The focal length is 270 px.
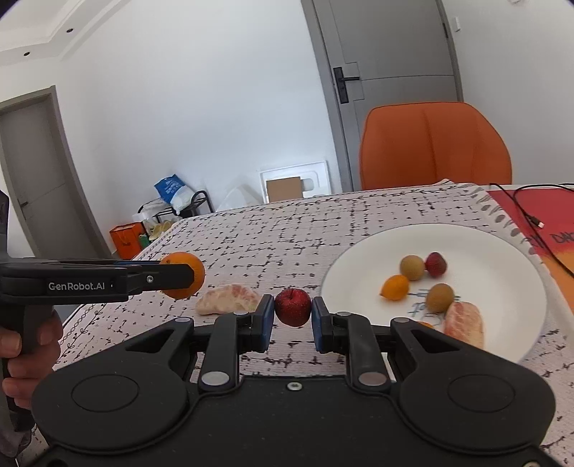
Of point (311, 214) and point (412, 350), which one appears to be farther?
point (311, 214)

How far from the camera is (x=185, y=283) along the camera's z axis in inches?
7.29

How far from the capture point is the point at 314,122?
158.1cm

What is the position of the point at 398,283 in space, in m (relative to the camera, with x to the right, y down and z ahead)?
(0.095, 0.042, 0.230)

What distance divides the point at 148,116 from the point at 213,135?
0.629m

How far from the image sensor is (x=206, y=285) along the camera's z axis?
1.102 ft

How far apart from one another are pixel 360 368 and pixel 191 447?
45mm

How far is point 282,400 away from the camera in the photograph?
51 millimetres

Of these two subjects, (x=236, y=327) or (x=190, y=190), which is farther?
(x=190, y=190)

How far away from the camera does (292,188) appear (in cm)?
176.9

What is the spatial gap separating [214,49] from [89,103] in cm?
142.0

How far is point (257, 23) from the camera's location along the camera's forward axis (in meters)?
1.304

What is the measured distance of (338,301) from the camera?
22.6 cm

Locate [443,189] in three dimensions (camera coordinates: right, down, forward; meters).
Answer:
(0.278, -0.089, 0.442)

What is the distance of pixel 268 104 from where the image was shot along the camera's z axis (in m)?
1.579

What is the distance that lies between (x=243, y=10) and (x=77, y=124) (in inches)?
76.99

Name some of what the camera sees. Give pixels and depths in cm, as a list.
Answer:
- small red fruit (292, 305): 12.6 cm
- white plate (502, 252): 21.0 cm

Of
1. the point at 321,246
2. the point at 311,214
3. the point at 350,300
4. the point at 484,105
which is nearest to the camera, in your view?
the point at 350,300
